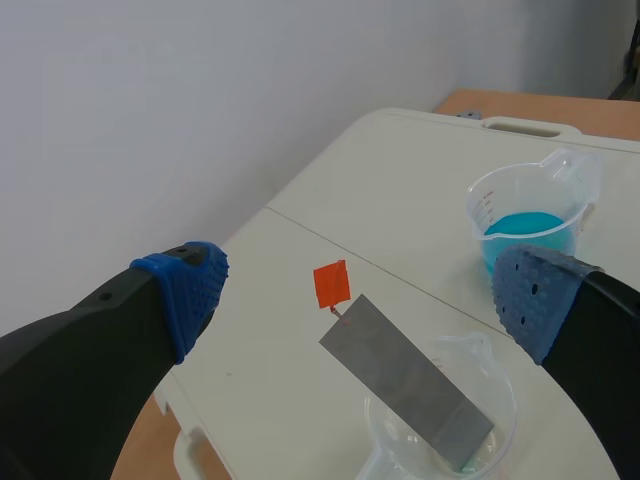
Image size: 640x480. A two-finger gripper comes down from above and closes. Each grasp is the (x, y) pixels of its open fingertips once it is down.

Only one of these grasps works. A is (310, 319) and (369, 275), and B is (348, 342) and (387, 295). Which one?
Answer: A

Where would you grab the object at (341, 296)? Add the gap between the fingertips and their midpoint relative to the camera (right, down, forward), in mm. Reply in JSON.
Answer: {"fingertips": [[302, 325], [377, 269]], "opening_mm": 60, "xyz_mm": [11, 32, 253]}

